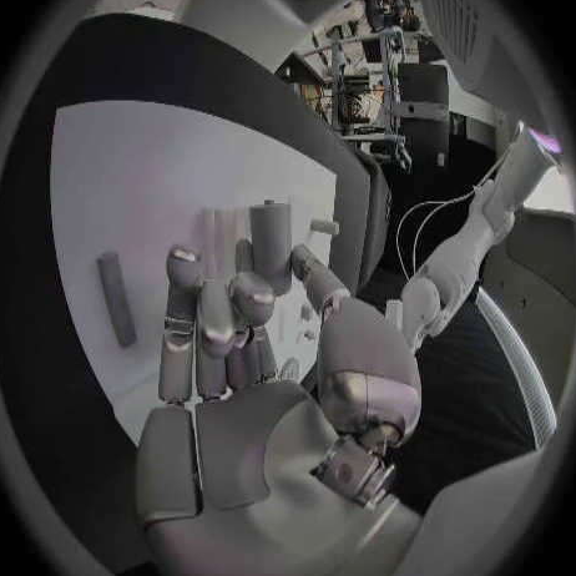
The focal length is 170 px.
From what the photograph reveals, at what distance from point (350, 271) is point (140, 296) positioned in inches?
21.23

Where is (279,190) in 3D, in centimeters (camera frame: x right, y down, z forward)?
(-0.8, -8.8, 17.4)

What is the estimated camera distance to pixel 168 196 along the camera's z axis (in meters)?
0.090

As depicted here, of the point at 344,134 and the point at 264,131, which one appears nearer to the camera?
the point at 264,131

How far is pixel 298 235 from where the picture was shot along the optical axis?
0.727ft

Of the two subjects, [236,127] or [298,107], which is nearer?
[236,127]

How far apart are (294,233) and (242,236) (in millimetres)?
83

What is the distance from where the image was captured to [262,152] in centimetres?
14.2

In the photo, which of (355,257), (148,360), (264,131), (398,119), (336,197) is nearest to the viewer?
(148,360)

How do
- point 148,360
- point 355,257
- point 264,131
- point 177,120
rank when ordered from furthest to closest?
point 355,257 > point 264,131 > point 148,360 > point 177,120

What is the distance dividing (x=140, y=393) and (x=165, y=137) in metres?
0.160

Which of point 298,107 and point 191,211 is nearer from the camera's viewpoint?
point 191,211

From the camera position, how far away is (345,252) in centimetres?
43.9

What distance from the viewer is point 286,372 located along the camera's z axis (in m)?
0.276

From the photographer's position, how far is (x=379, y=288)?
2303mm

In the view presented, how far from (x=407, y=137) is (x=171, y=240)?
127.4 cm

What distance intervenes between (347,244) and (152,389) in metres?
0.460

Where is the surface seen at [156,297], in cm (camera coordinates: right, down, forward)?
(-9.6, 0.6, 9.9)

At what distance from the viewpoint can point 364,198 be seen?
51.8 centimetres

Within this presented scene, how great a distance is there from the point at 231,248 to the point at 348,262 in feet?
1.358

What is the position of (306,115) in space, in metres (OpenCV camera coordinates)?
(0.028, -0.191, 0.183)

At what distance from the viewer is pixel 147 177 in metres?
0.075

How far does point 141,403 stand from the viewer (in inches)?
3.79
